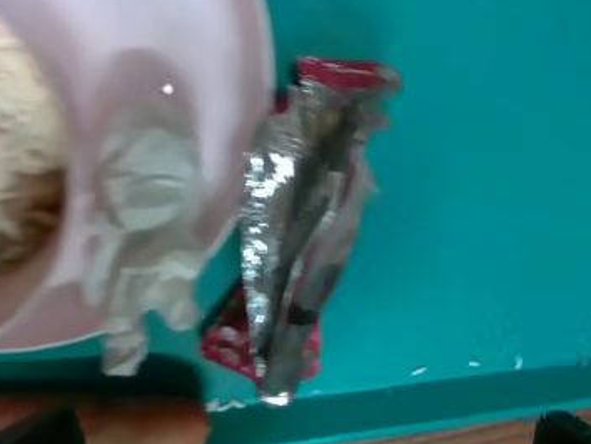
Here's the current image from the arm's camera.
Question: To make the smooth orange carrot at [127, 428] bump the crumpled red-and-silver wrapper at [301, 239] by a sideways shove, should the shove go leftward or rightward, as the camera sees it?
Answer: rightward

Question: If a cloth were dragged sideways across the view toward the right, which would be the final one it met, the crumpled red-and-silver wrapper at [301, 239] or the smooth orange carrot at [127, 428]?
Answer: the crumpled red-and-silver wrapper

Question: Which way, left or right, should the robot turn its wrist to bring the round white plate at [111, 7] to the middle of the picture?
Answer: left

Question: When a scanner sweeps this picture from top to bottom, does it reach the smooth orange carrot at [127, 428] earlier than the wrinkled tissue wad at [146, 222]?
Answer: no

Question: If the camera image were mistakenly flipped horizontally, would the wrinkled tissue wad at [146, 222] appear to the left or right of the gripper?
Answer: right

